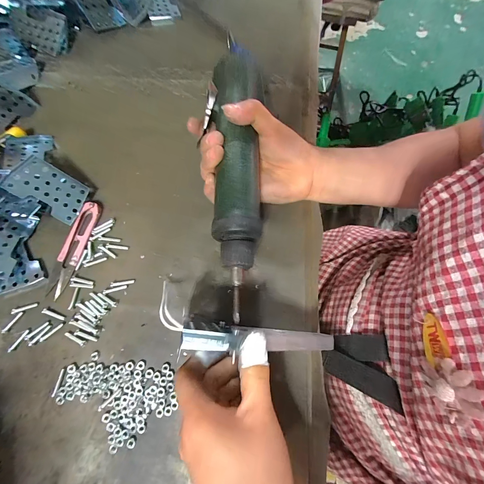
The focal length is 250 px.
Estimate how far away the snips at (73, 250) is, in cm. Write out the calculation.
Endpoints: (99, 202), (53, 300)
Actual size ~ 11.2 cm
Size in the image = sqrt((99 - 53)**2 + (300 - 202)**2) = 108 px
Depth = focal length * actual size / size in the image = 250 * 11.2 / 108 = 25.9 cm
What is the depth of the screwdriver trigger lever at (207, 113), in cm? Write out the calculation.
Endpoints: (211, 81), (199, 146)
Actual size ~ 6.3 cm
Size in the image = sqrt((211 - 199)**2 + (146 - 81)**2) = 66 px
Depth = focal length * actual size / size in the image = 250 * 6.3 / 66 = 23.9 cm
